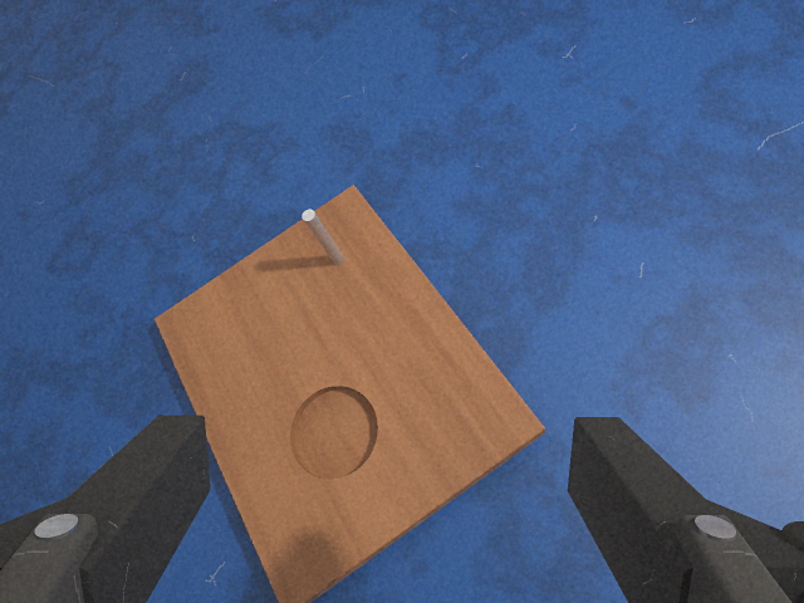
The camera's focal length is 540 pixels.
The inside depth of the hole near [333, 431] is 0.5 centimetres.
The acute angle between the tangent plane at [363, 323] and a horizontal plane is 0 degrees.
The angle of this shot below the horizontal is 63 degrees.
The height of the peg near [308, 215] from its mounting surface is 3.8 centimetres.
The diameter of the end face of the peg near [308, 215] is 0.6 centimetres.
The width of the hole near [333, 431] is 3.7 centimetres.
